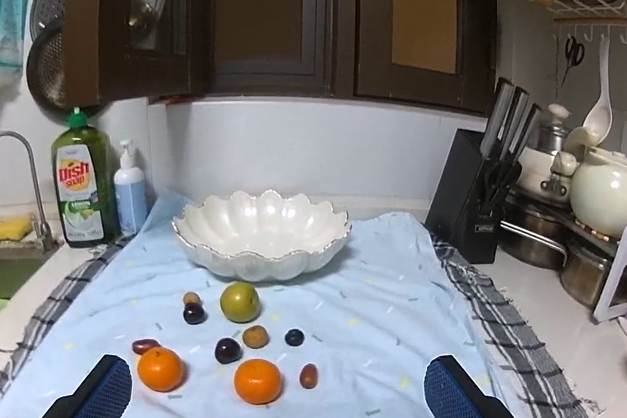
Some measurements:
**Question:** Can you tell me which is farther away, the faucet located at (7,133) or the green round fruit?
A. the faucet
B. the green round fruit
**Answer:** A

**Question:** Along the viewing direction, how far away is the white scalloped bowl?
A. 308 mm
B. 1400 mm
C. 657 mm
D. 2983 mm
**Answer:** C

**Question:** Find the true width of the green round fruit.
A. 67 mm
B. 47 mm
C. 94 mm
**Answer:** B

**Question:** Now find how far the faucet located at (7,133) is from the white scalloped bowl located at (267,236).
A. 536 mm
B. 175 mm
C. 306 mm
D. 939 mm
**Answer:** A

